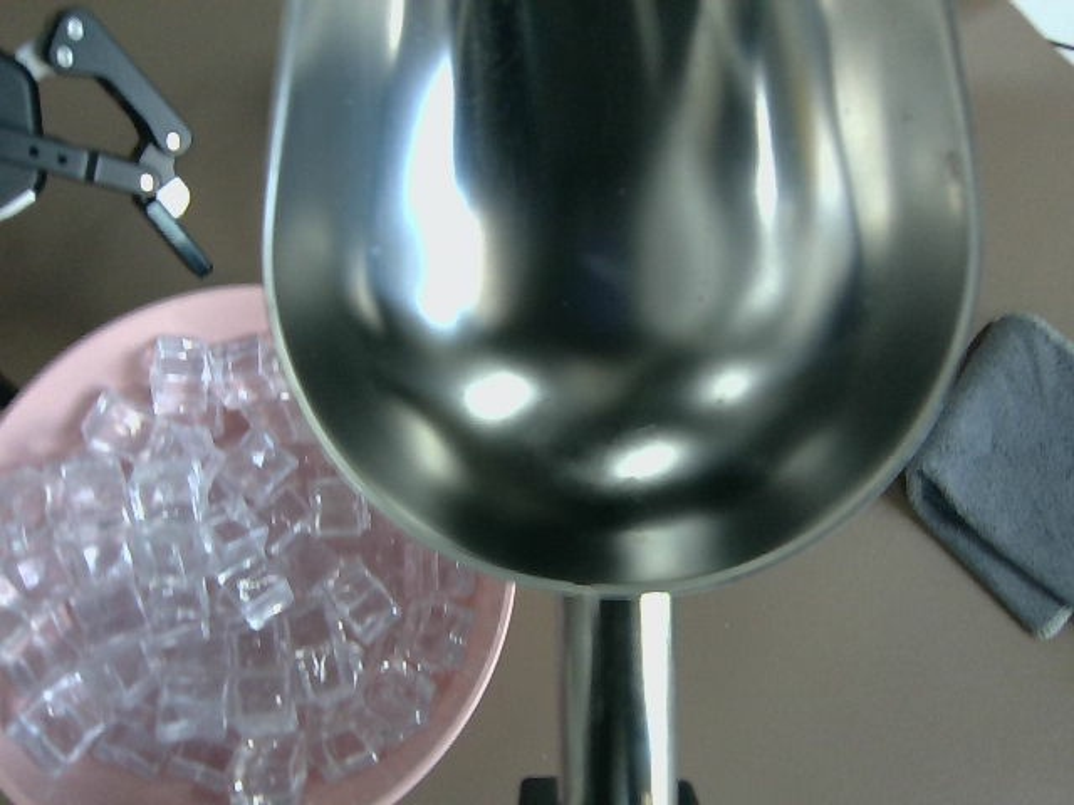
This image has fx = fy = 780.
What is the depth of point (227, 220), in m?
0.398
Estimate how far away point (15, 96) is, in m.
0.265
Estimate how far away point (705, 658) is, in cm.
35.8
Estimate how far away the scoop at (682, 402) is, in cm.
11.4
